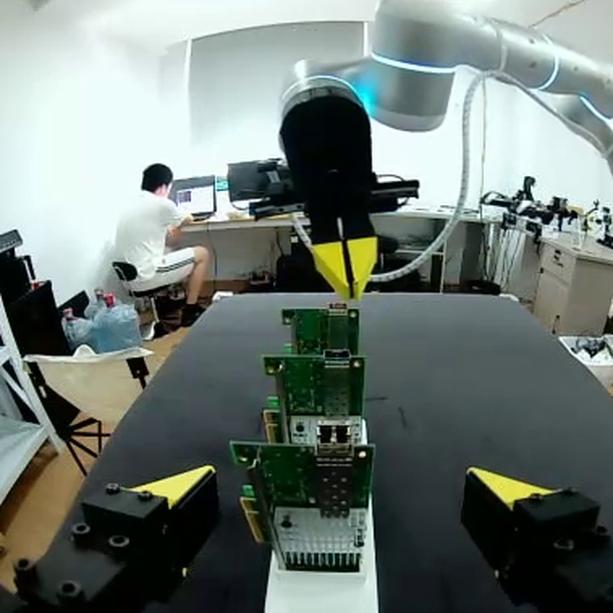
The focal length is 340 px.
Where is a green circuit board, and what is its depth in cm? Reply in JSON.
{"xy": [317, 329], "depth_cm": 28.3}
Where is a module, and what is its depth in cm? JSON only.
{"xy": [311, 471], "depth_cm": 14.9}
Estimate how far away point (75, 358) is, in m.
0.71
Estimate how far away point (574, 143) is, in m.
2.22
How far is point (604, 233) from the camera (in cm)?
216.5
